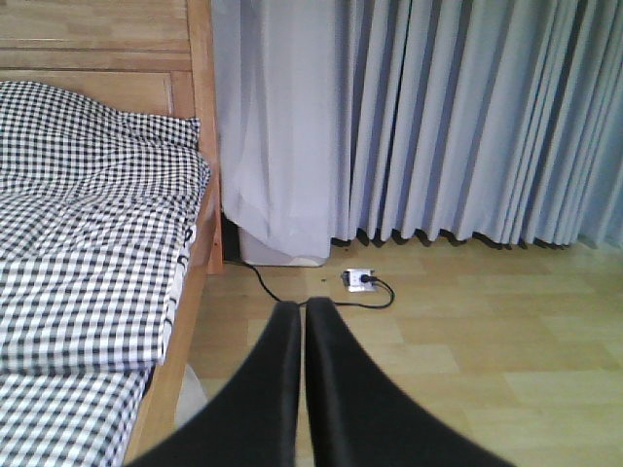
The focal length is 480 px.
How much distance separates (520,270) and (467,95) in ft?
2.367

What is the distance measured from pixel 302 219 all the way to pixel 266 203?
0.150 metres

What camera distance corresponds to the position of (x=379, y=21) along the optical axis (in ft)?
5.395

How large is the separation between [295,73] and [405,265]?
2.809 ft

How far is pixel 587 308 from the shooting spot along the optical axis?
5.612ft

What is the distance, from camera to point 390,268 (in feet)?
6.209

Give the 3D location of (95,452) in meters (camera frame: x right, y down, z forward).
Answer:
(-0.257, 0.300, 0.611)

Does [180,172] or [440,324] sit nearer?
[180,172]

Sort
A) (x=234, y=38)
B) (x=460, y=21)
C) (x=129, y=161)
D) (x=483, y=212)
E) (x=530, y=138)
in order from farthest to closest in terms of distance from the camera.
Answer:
1. (x=483, y=212)
2. (x=530, y=138)
3. (x=460, y=21)
4. (x=234, y=38)
5. (x=129, y=161)

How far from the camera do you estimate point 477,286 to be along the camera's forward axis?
5.906 feet

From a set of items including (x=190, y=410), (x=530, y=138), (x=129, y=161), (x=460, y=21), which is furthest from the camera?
(x=530, y=138)

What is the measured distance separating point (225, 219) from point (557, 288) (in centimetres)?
126.8

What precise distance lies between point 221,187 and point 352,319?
640mm

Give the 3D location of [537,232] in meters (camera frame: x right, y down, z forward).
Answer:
(0.991, 0.076, 2.032)

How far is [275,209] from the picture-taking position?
1710 millimetres

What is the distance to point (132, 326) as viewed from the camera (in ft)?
2.424

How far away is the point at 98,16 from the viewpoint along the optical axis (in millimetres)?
1402

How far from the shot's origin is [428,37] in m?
1.716

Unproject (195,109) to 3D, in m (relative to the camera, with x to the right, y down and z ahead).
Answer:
(-0.335, -0.332, 1.534)

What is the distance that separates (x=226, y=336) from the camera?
1510 mm

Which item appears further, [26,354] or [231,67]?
[231,67]

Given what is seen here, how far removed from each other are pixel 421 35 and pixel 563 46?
513 mm

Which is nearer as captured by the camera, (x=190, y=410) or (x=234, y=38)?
(x=190, y=410)
